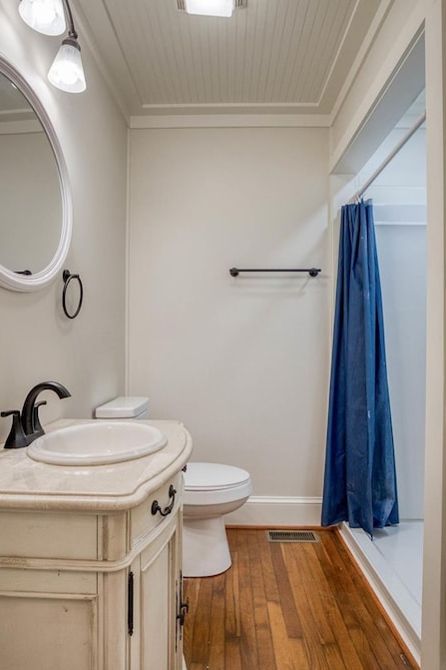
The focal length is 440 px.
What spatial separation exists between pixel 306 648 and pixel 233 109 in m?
2.60

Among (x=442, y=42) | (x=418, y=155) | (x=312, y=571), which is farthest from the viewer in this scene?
(x=418, y=155)

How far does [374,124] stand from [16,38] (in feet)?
4.70

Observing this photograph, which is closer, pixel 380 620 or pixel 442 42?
pixel 442 42

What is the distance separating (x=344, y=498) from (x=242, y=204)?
5.72 ft

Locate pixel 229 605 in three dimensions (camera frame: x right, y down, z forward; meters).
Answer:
(0.03, 1.10, 1.83)

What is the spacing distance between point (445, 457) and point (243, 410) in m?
1.44

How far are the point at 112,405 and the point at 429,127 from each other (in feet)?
5.38

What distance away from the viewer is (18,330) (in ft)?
4.16

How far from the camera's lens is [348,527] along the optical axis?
2347mm

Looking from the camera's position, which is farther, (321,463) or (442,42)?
(321,463)

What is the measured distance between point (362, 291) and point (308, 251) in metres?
0.53

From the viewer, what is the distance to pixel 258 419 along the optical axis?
2.59m

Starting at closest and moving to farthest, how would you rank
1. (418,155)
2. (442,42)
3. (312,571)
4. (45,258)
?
1. (442,42)
2. (45,258)
3. (312,571)
4. (418,155)

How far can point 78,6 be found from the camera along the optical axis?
5.59 ft

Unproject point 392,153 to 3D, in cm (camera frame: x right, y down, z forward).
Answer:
(71, -76, 184)

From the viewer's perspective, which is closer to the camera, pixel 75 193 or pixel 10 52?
pixel 10 52

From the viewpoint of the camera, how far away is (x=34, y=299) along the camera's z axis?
1.37m

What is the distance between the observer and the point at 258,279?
2594 mm

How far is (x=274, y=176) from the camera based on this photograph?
103 inches

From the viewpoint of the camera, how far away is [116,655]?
82 centimetres

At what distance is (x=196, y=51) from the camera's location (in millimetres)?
2023

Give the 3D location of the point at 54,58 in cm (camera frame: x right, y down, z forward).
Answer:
(-59, -96, 148)
